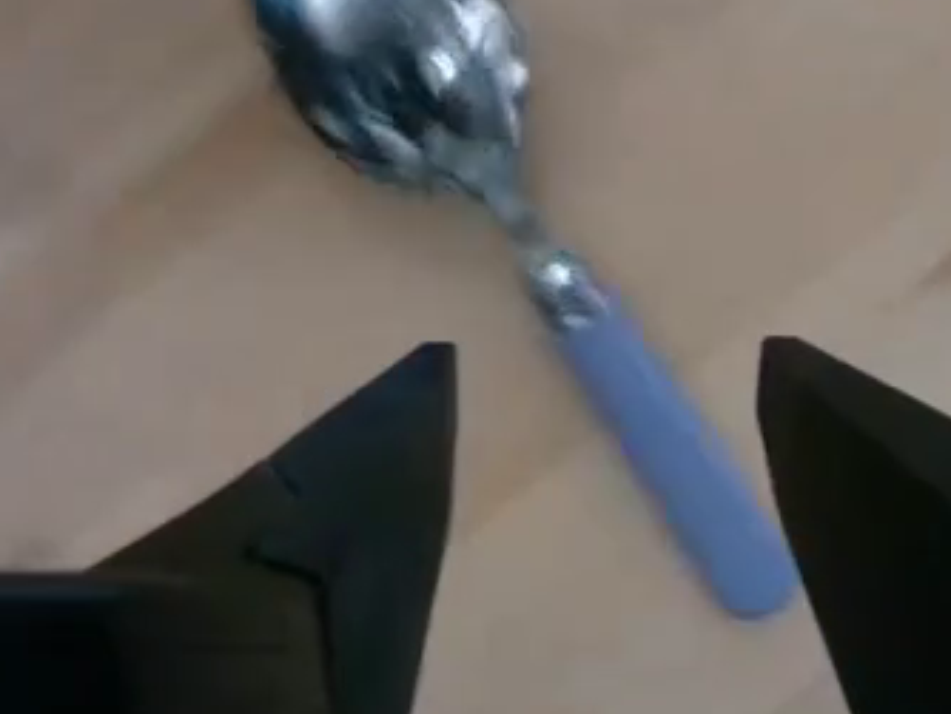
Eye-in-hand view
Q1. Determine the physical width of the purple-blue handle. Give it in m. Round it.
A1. 0.02 metres

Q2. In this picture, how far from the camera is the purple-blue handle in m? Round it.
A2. 0.18 metres

